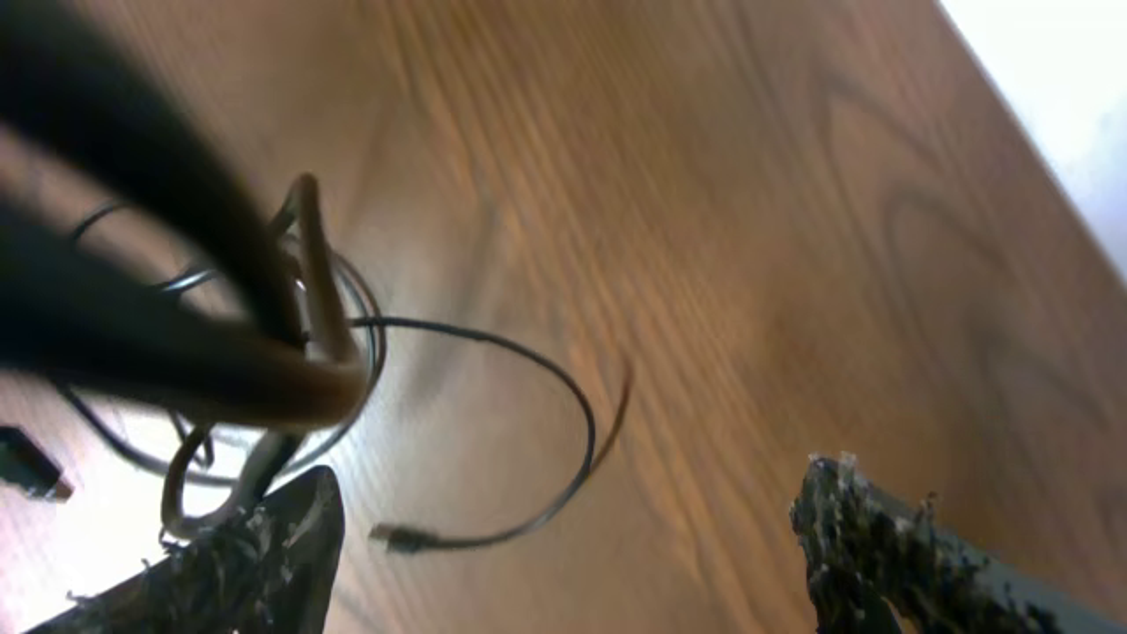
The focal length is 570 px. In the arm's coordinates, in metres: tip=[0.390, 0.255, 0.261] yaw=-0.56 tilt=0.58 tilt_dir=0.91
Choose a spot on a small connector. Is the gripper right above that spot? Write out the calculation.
Small connector: pixel (405, 539)
Spot straight below the gripper: (531, 432)
Offset right in the image: about -0.078 m
Offset up in the image: about -0.066 m
Image right, in the arm's axes = (cos(yaw), sin(yaw)) = (cos(-0.56), sin(-0.56)) = (0.847, -0.531)
Image up, in the arm's axes = (-sin(yaw), cos(yaw)) = (0.531, 0.847)
Move = offset right * image right + offset up * image up = -0.078 * (0.847, -0.531) + (-0.066) * (0.531, 0.847) = (-0.101, -0.014) m
New position = tip + move = (0.390, 0.255) + (-0.101, -0.014) = (0.289, 0.241) m
Distance to move = sqrt((-0.101)^2 + (-0.014)^2) = 0.102 m
Lined up (within 0.02 m)? 0.102 >= 0.02, so no
